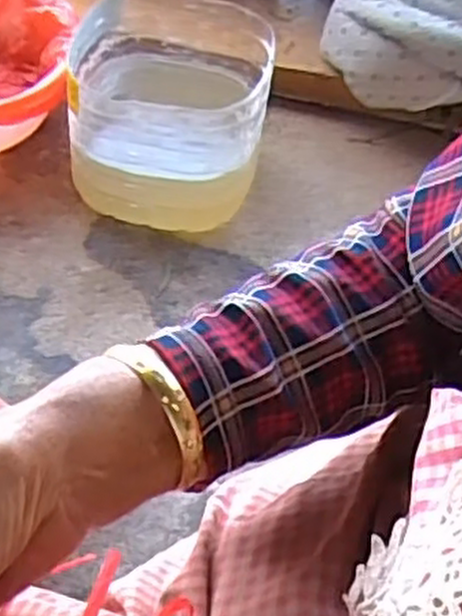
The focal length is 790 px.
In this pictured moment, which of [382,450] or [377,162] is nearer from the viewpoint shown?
[382,450]

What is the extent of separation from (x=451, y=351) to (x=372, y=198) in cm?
81.5

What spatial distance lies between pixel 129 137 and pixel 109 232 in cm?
14.3

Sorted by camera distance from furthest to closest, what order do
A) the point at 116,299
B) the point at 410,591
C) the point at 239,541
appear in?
1. the point at 116,299
2. the point at 239,541
3. the point at 410,591

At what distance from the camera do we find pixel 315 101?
1.230 metres

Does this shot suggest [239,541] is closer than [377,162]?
Yes

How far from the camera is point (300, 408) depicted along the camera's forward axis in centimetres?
33.3

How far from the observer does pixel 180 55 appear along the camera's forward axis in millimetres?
1143

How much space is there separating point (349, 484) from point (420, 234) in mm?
133

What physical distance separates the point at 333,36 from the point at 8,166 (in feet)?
1.693

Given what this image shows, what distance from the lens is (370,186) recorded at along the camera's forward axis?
116.2 centimetres

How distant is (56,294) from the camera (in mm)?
977

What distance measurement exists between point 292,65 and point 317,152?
0.468 ft

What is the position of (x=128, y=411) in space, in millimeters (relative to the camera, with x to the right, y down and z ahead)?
(-37, 37, 284)

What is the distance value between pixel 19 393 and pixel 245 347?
623mm

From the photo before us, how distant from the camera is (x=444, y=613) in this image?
24.5 cm

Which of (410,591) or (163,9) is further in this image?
(163,9)

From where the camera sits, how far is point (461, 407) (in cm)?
27.6

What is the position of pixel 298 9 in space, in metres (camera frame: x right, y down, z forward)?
(0.113, -0.501, 1.347)

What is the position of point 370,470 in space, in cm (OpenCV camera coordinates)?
(6.9, 8.1, 39.2)

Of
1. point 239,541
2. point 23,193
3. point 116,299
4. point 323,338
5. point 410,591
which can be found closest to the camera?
point 410,591

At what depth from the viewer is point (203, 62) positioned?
1114mm

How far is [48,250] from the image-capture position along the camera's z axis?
3.345ft
